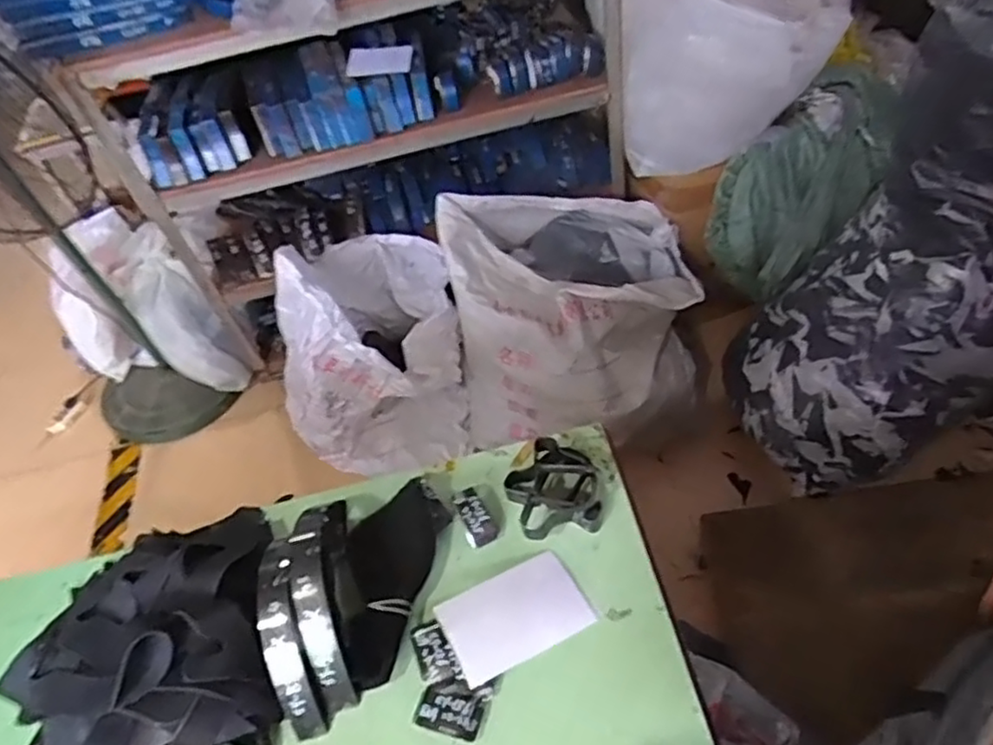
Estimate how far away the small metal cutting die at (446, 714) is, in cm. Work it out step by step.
Edge pixels: (418, 702), (482, 722)
Actual size ~ 7.0 cm
Size in pixels = sqrt((482 - 418)**2 + (722 - 702)**2) = 67 px
Focal length ~ 680 px
Distance = focal length * actual size / size in pixels = 680 * 7.0 / 67 = 71.0 cm
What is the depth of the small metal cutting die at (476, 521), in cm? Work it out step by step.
Edge pixels: (464, 489), (488, 544)
Actual size ~ 7.4 cm
Size in pixels = sqrt((488 - 464)**2 + (544 - 489)**2) = 60 px
Distance = focal length * actual size / size in pixels = 680 * 7.4 / 60 = 83.9 cm
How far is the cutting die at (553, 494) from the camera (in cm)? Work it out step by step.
Edge pixels: (541, 438), (541, 539)
Actual size ~ 12.6 cm
Size in pixels = 539 - 438 = 101 px
Distance = focal length * actual size / size in pixels = 680 * 12.6 / 101 = 84.8 cm
